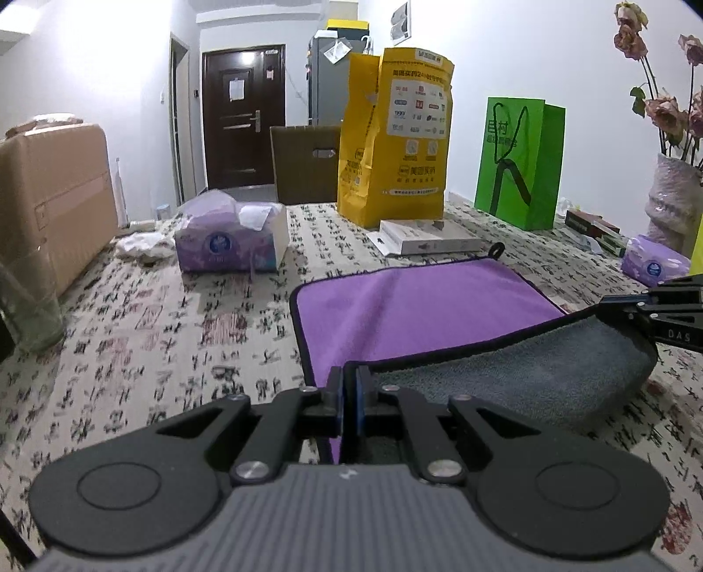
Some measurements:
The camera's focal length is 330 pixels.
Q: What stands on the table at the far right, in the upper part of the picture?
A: A vase of pink flowers.
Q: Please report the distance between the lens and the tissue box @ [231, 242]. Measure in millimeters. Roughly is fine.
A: 370 millimetres
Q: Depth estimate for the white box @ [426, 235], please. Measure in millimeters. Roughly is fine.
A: 451 millimetres
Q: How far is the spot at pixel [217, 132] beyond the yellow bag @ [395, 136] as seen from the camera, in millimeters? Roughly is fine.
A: 3365 millimetres
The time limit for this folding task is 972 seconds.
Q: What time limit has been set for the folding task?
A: The time limit for the folding task is 972 seconds.
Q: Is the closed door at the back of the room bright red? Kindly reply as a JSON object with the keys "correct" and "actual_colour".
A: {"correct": false, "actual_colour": "dark brown"}
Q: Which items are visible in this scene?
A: The scene contains a folded purple and grey cloth, a yellow bag, a green bag, a flat white box, purple tissue packs, a cardboard box, a vase of flowers, a patterned tablecloth, a door and a black gripper.
